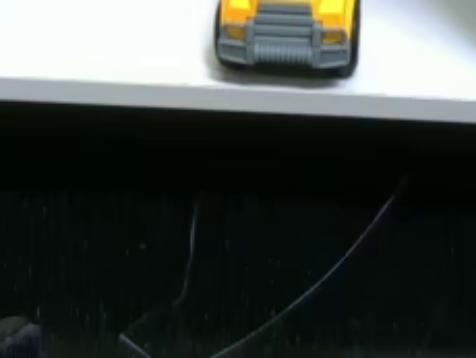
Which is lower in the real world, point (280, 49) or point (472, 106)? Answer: point (472, 106)
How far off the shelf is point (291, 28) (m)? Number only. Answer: 0.03
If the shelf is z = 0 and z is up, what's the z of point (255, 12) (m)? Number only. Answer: 0.04
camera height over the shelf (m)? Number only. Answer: 0.14
